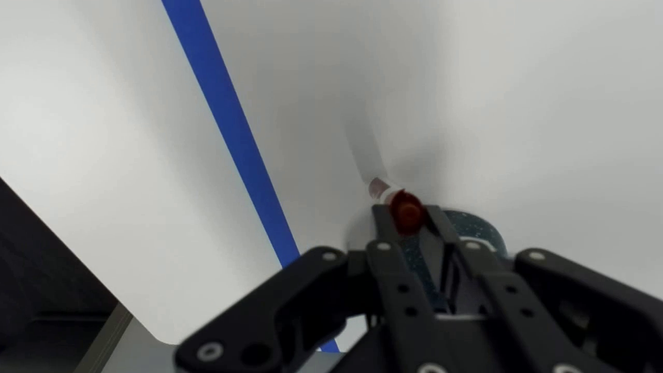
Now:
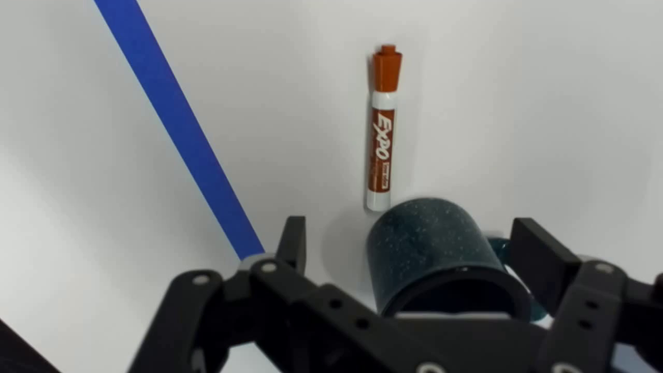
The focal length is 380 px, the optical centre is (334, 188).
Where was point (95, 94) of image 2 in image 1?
[133, 54]
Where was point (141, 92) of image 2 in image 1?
[178, 59]
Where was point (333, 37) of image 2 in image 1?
[388, 34]
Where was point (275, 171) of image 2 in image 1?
[305, 157]
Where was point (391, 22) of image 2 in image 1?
[459, 28]
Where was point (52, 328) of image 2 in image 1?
[91, 246]
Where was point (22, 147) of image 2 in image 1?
[64, 92]
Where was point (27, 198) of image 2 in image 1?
[69, 138]
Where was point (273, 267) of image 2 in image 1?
on the gripper
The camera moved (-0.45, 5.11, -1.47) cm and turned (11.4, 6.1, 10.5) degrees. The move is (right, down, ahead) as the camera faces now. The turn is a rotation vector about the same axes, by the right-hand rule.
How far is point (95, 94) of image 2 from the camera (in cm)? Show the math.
Match in image 1: (133, 54)
Lens distortion: small
Corrected for the turn = (133, 54) rotated by (-11.4, -6.1, -10.5) degrees = (72, 171)
Shift in y = 171 - 94 = 77 px
Pixels from centre = 171 - 188 = -17 px
Depth = (focal length * move down - pixels from centre * move ahead) / shift = (380 * 5.11 - (-17) * (-1.47)) / 77 = (1941.8 - 24.99) / 77 = 1916.81 / 77 = 24.9 cm
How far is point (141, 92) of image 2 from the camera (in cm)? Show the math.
Match in image 1: (178, 59)
Lens distortion: small
Corrected for the turn = (178, 59) rotated by (-11.4, -6.1, -10.5) degrees = (121, 168)
Shift in y = 168 - 92 = 76 px
Pixels from centre = 168 - 188 = -20 px
Depth = (focal length * move down - pixels from centre * move ahead) / shift = (380 * 5.11 - (-20) * (-1.47)) / 76 = (1941.8 - 29.4) / 76 = 1912.4 / 76 = 25.2 cm
